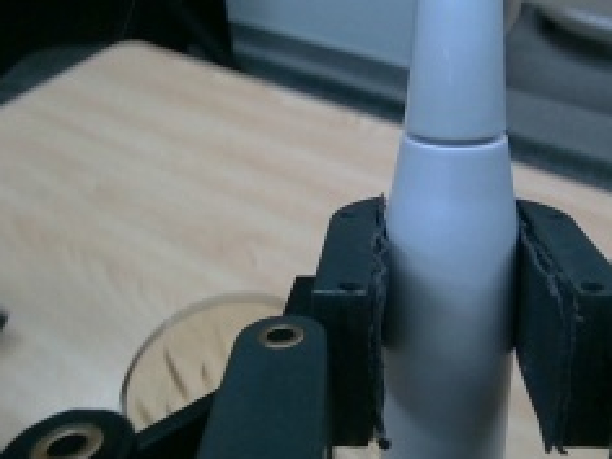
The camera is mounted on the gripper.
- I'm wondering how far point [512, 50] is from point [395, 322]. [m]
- Around 1.773 m.
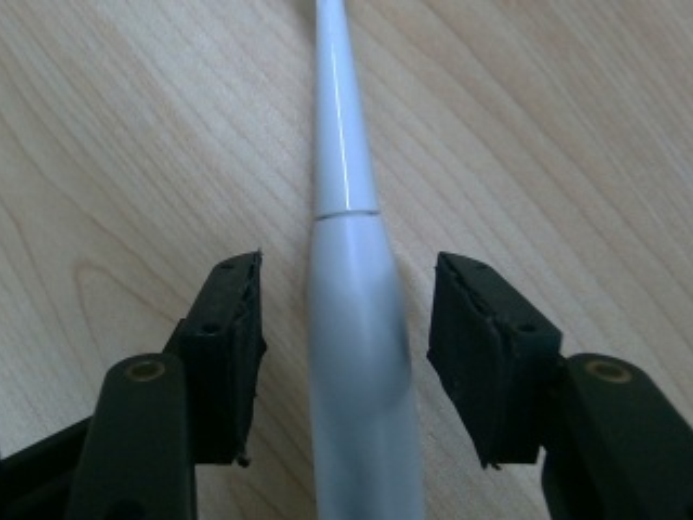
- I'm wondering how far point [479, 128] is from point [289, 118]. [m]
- Around 0.052 m.
